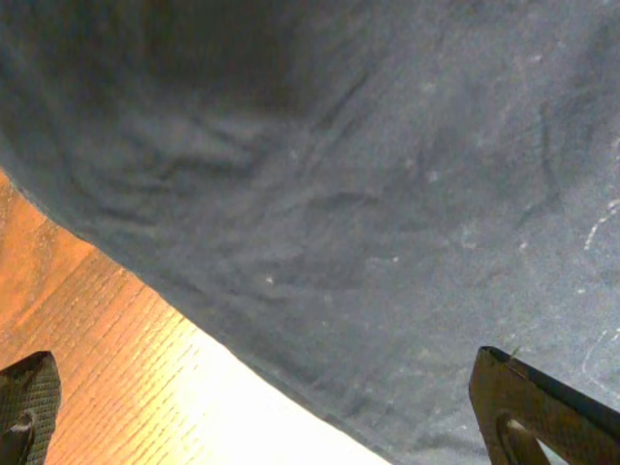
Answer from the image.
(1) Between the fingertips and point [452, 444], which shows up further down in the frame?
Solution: Point [452, 444]
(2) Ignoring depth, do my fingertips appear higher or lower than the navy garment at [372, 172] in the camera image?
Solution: Lower
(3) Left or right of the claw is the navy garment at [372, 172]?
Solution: Right
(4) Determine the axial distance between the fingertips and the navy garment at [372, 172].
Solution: Approximately 0.103 metres
